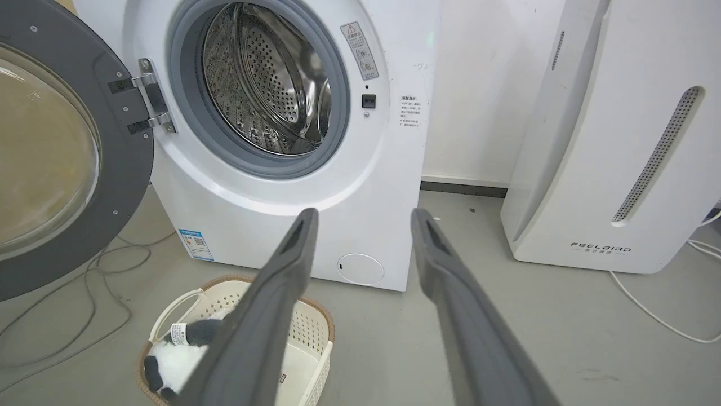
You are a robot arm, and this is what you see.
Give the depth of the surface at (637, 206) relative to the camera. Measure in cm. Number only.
59.6
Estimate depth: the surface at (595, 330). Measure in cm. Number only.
61.3
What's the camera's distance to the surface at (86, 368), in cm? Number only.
56.3
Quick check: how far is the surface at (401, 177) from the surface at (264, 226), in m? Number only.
0.349
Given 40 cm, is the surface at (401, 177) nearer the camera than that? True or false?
False
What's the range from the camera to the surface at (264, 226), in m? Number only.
0.645
